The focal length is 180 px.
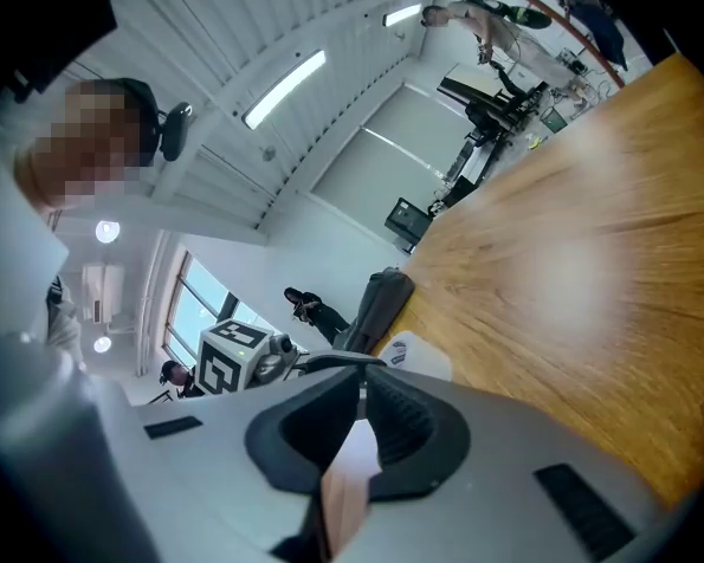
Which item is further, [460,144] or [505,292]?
[460,144]

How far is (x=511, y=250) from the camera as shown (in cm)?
20.1

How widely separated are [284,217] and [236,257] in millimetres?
1282

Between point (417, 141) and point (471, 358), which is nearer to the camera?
point (471, 358)

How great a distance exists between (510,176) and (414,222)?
7.041 ft

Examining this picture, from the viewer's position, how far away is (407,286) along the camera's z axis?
0.507 m

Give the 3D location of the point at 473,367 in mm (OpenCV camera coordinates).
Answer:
(134, 96, 164)

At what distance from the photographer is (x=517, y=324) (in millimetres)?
140

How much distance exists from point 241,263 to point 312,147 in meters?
2.590

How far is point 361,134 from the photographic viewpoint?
288.0 cm

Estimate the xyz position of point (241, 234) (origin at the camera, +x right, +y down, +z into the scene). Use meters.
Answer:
(-1.692, -0.706, 2.451)

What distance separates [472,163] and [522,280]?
12.997 feet

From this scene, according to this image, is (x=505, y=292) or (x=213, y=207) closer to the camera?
(x=505, y=292)

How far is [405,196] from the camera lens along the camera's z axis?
2.931 meters

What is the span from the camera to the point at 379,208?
9.755 feet

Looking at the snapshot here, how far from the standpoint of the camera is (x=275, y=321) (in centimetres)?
323.1

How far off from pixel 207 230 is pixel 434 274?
8.052 ft

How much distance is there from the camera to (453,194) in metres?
2.338

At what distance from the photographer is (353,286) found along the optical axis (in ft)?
9.921

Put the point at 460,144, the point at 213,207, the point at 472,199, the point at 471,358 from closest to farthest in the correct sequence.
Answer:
the point at 471,358
the point at 472,199
the point at 213,207
the point at 460,144

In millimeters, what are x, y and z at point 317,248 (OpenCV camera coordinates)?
(-597, -563, 3032)

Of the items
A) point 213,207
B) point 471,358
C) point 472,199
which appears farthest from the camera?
point 213,207

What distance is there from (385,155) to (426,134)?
1056mm
